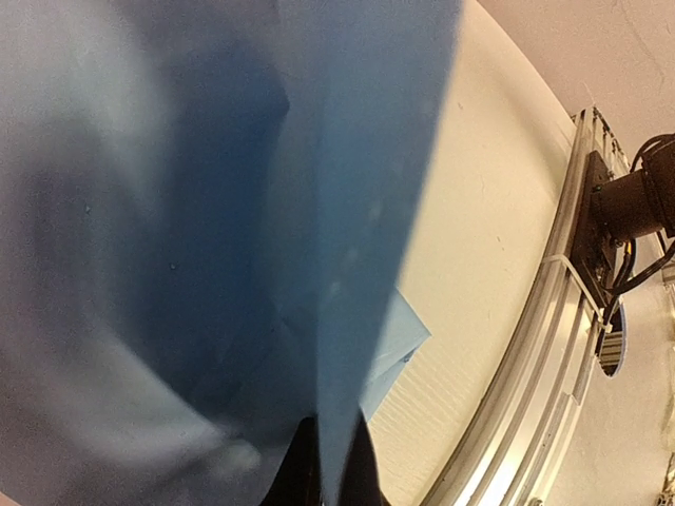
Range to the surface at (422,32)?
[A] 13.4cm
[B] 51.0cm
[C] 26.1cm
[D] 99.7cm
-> [C] 26.1cm
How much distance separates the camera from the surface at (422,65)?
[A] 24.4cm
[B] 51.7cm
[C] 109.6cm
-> [A] 24.4cm
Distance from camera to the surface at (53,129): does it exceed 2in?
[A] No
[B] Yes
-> [B] Yes
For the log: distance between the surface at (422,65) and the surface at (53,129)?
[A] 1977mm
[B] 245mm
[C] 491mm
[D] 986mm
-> [B] 245mm
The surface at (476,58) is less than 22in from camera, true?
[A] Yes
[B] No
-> [A] Yes
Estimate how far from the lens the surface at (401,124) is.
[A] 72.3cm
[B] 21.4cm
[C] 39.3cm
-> [B] 21.4cm
